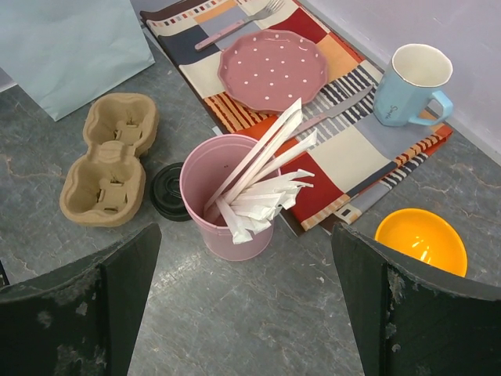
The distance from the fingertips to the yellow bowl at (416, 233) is 34.8 cm.
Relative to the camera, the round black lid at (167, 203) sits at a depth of 43.4 cm.
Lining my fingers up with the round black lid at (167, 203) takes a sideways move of 11.2 cm to the left.
